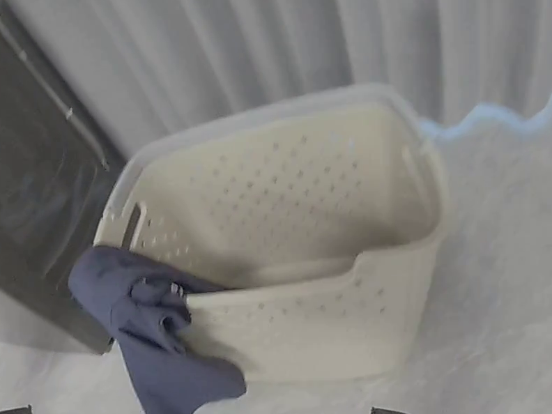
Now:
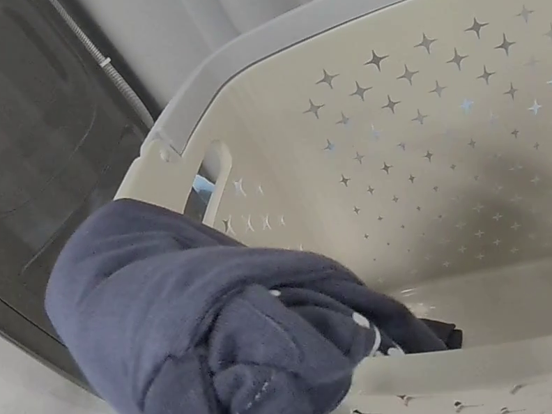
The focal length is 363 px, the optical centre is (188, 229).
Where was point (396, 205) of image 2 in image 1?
[244, 226]
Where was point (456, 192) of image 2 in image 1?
[278, 220]
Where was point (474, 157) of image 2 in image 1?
[284, 204]
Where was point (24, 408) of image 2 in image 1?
[5, 359]
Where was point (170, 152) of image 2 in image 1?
[116, 214]
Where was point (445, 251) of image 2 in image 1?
[280, 250]
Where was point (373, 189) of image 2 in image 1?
[229, 217]
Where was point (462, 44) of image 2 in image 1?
[268, 153]
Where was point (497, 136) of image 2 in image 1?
[296, 194]
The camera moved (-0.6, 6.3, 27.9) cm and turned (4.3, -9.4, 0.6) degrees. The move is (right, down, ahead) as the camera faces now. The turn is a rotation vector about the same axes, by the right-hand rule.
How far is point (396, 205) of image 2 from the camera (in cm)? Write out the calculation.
Match in image 1: (244, 226)
Lens distortion: too large to triangulate
Depth ≈ 33.3 cm
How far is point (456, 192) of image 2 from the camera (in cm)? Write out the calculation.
Match in image 1: (278, 220)
Lens distortion: too large to triangulate
Depth ≈ 30.1 cm
